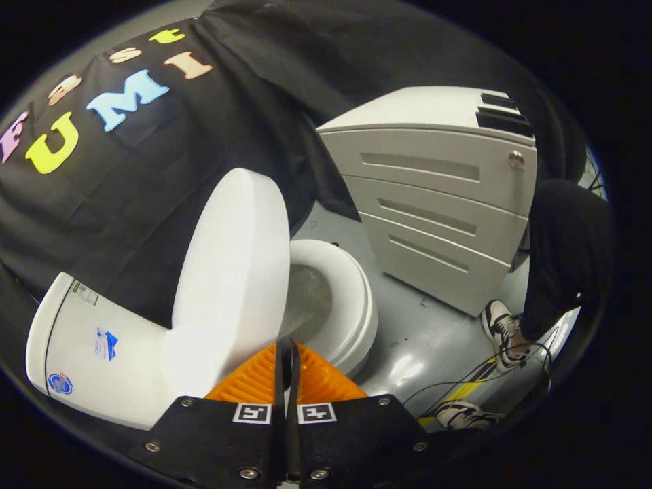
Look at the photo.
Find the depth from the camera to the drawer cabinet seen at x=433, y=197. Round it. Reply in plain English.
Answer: The distance between the lens and the drawer cabinet seen at x=433, y=197 is 0.34 m.
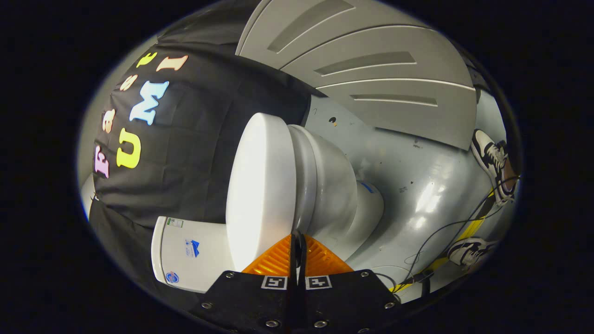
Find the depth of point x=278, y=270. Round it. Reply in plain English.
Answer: The distance between the lens and point x=278, y=270 is 0.08 m.
